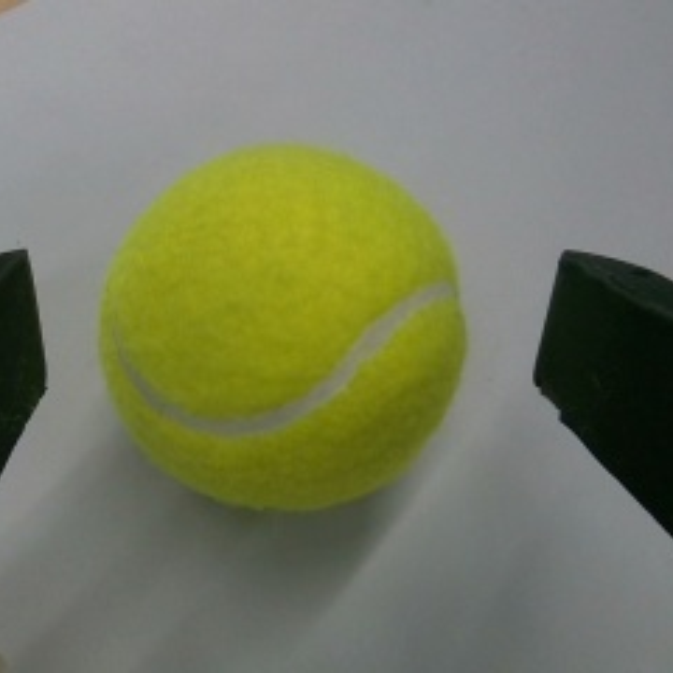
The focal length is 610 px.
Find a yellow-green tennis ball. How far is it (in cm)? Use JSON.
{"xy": [284, 335], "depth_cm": 8.4}
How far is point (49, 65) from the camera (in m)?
0.19
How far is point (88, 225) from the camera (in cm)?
16.3
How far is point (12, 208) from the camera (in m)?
0.16
